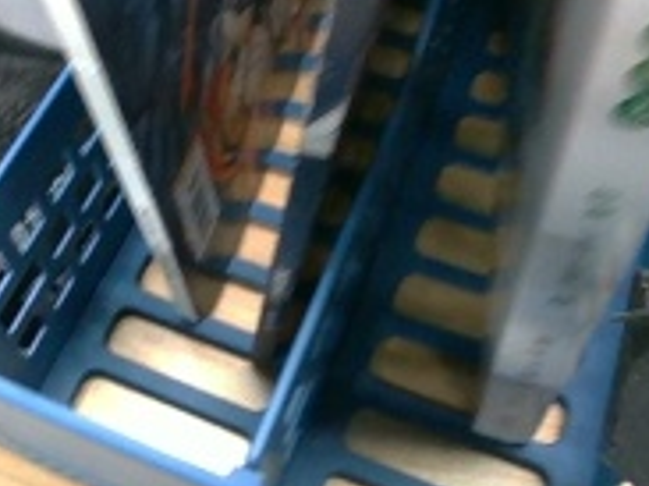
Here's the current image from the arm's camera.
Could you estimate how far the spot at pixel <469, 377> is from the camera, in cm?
Looking through the camera, the spot at pixel <469, 377> is about 24.8 cm away.

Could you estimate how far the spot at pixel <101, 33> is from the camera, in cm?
Looking through the camera, the spot at pixel <101, 33> is about 14.5 cm away.

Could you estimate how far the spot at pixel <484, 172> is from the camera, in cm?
Looking through the camera, the spot at pixel <484, 172> is about 28.6 cm away.

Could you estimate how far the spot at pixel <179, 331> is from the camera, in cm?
Looking through the camera, the spot at pixel <179, 331> is about 25.1 cm away.

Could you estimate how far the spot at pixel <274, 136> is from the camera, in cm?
Looking through the camera, the spot at pixel <274, 136> is about 28.7 cm away.

